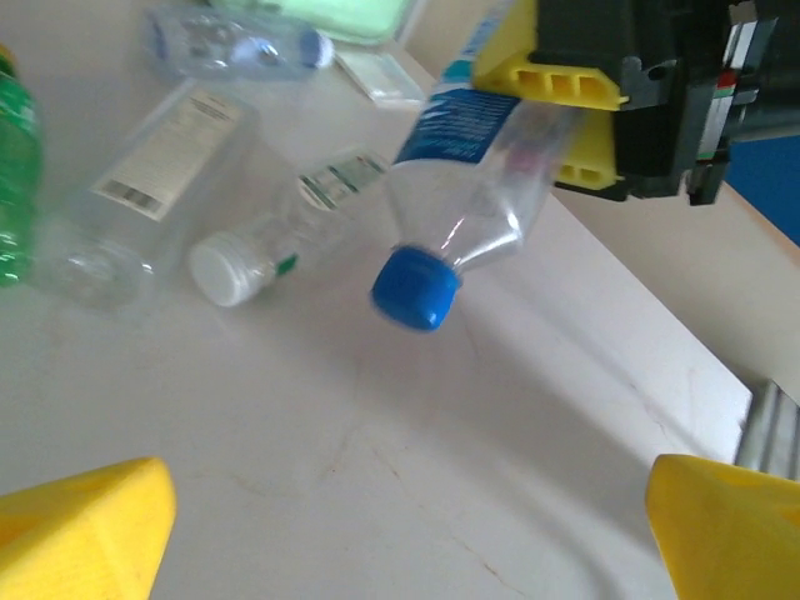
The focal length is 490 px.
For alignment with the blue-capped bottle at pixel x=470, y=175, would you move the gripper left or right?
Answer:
right
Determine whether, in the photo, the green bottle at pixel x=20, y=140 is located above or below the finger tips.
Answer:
above
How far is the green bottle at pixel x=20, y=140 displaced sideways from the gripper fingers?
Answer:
left 19.0cm
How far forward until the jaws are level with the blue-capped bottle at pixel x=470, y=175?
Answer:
11.3cm
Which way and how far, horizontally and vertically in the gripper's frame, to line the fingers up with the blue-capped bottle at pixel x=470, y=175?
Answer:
right 2.3cm, up 3.5cm
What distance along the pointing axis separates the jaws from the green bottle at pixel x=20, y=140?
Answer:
17.9cm
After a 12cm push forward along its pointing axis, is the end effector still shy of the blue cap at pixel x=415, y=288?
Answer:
no
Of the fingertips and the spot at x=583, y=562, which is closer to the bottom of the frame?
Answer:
the spot at x=583, y=562
